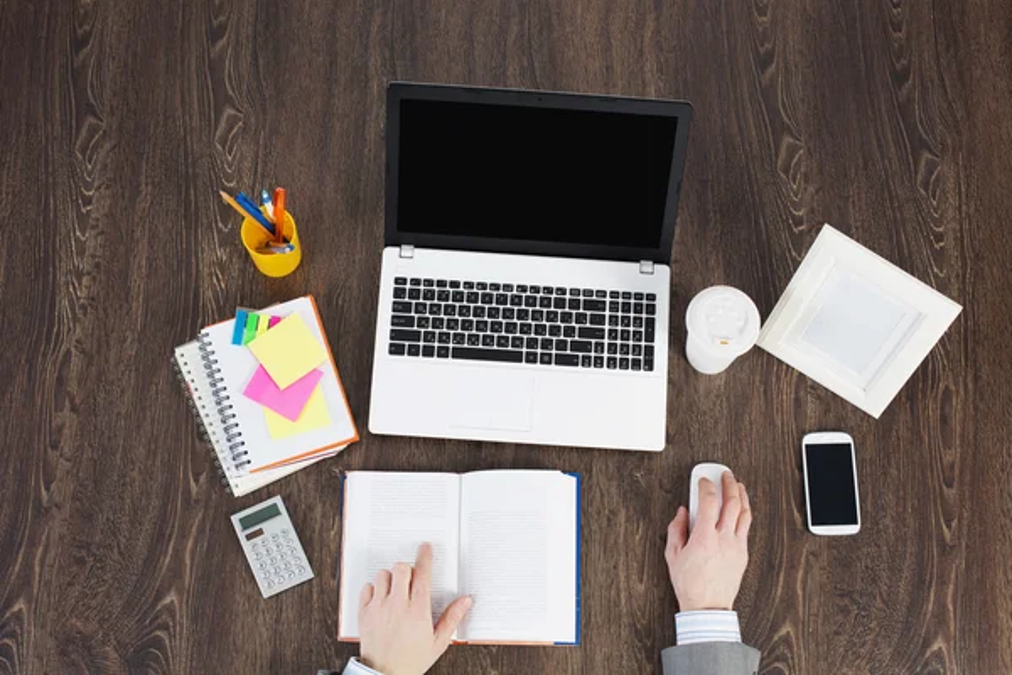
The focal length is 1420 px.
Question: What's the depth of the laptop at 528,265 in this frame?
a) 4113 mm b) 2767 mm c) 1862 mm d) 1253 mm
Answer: c) 1862 mm

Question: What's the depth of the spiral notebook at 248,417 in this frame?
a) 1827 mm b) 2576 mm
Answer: a) 1827 mm

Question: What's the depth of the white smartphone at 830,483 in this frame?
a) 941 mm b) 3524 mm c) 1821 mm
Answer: c) 1821 mm

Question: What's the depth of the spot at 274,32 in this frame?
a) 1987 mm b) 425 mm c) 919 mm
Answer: a) 1987 mm

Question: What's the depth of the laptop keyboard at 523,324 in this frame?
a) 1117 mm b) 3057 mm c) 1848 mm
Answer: c) 1848 mm

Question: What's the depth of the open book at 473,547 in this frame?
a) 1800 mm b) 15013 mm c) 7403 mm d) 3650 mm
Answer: a) 1800 mm

